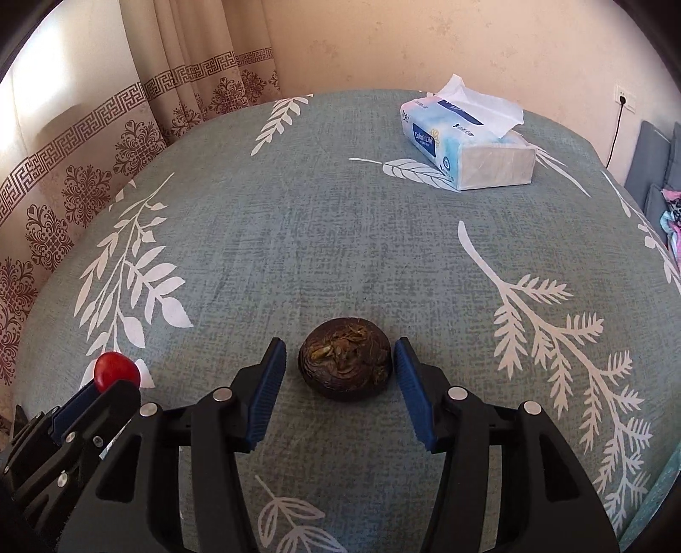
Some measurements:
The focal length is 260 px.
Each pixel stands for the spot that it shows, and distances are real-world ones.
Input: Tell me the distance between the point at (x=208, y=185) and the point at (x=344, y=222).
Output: 0.176 metres.
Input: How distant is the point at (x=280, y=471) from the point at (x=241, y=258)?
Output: 0.138 metres.
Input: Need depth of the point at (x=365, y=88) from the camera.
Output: 0.770 metres.
